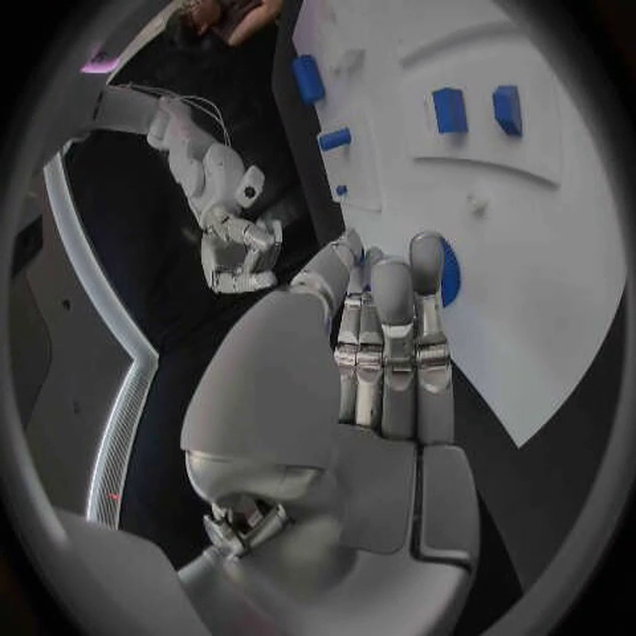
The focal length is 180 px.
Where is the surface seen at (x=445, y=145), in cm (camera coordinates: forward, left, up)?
(8.1, -8.6, 9.4)

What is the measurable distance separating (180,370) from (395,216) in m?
1.681

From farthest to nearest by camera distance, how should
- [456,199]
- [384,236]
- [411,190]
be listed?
[384,236], [411,190], [456,199]

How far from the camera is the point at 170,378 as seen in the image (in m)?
1.222

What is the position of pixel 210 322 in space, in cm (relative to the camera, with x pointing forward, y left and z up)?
(146.1, 98.8, -2.9)

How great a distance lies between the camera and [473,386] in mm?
146

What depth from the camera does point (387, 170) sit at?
0.528 ft

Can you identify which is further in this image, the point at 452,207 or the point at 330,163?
the point at 330,163

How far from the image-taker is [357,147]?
178mm

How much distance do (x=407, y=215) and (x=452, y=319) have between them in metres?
0.099

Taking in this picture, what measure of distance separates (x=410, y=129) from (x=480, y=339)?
0.157 m

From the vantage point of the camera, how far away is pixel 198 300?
4.338 ft

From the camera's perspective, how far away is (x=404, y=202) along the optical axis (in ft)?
0.523

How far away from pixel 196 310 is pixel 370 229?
5.274 feet

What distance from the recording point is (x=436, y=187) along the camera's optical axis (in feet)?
0.370

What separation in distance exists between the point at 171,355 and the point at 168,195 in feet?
4.203

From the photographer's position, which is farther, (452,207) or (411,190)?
(411,190)

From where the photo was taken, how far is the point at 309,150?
15.31 inches

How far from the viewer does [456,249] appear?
119 mm

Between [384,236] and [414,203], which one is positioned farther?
[384,236]

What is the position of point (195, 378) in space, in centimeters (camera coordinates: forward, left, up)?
(109.4, 89.0, -34.6)

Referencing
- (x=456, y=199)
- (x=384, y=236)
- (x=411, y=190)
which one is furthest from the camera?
(x=384, y=236)

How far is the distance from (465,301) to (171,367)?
6.328ft
